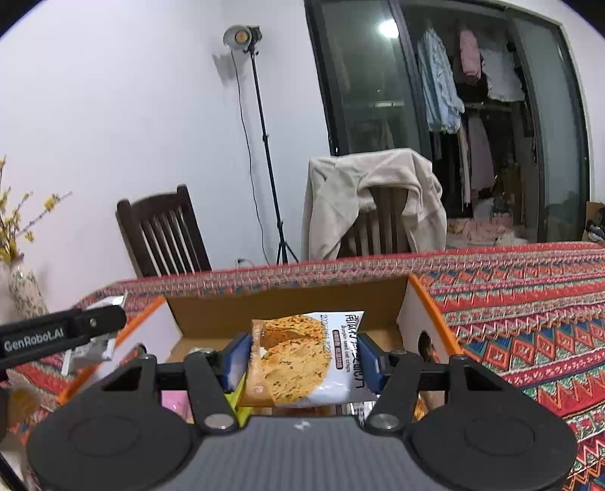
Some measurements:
* **range to the point at column 126, row 241 (mm):** 784
* **the point at column 130, row 300 range from camera (mm):** 556
* **the point at column 316, row 404 distance from viewpoint (mm):** 111
* **lens-to-point at column 415, row 45 distance (mm):** 1764
* **farthest of the point at column 406, row 142 and the point at column 393, row 281:** point at column 406, row 142
* **camera depth of the point at column 220, row 49 (mm):** 1340
* **3D distance between the point at column 406, row 142 and the point at column 220, row 49 (mm):** 1428
